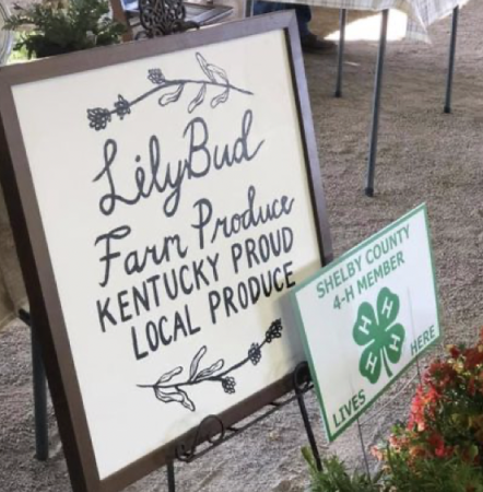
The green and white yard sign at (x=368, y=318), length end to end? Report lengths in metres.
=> about 0.5 meters
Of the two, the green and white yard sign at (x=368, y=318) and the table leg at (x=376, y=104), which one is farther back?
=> the table leg
